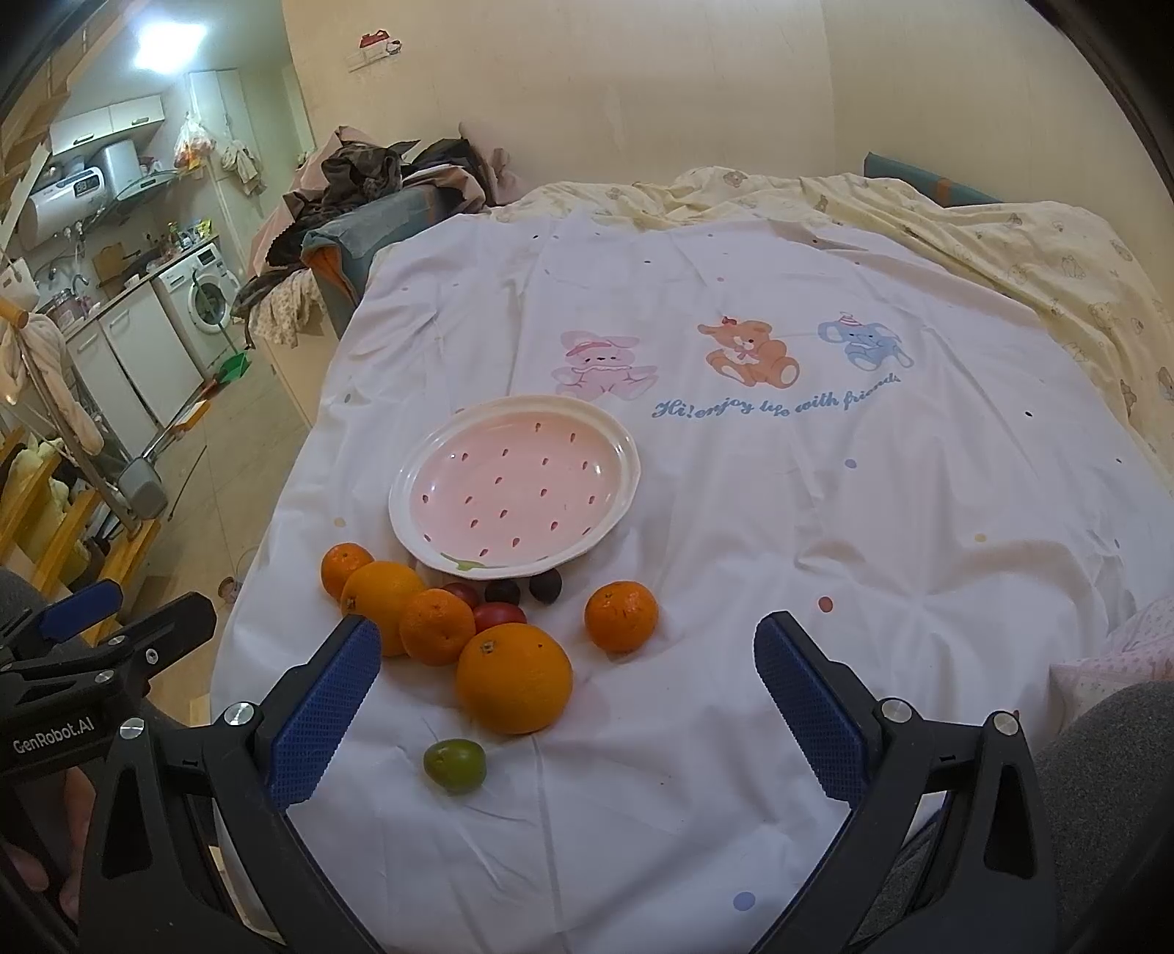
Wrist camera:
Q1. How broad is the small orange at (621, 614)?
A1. Around 4.3 centimeters across.

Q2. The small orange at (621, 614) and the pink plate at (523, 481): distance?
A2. Best guess: 16.8 centimeters.

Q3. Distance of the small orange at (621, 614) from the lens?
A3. Looks like 24.8 centimeters.

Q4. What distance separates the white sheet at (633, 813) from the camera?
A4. Its depth is about 17.4 centimeters.

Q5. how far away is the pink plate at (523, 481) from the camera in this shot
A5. 38.1 centimeters.

